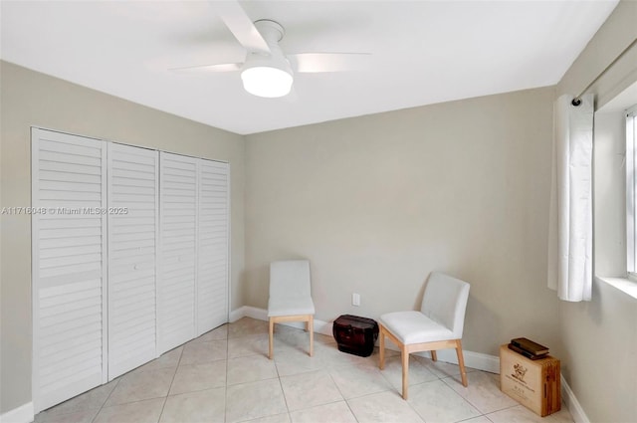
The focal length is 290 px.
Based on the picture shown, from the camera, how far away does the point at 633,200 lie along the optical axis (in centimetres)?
153

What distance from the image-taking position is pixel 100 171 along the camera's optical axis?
223 centimetres

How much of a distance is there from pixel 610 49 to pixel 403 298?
85.6 inches

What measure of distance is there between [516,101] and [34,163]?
351cm

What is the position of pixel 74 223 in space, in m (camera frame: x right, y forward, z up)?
(-1.79, 2.09, -0.09)

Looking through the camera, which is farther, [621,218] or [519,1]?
[621,218]

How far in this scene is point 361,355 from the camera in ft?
8.68

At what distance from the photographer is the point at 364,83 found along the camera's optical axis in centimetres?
210

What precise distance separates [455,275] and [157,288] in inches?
106

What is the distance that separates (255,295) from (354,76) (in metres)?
2.78

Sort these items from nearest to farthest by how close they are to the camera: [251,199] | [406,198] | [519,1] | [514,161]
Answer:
[519,1] → [514,161] → [406,198] → [251,199]

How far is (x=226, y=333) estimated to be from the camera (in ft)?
10.3

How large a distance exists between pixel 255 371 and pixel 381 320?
3.78ft

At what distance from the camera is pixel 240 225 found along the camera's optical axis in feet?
11.9

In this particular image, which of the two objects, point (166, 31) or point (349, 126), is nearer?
point (166, 31)

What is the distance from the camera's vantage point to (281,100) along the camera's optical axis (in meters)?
2.41

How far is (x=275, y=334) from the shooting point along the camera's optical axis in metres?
3.13

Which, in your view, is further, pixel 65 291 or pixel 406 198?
pixel 406 198

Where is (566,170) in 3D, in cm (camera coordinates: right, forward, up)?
(146, 168, 24)

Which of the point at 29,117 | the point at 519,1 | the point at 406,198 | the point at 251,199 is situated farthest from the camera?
the point at 251,199

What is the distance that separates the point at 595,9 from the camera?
1.33 m

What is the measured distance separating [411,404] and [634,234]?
1675 mm

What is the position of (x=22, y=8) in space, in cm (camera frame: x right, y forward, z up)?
(-134, 129, 92)
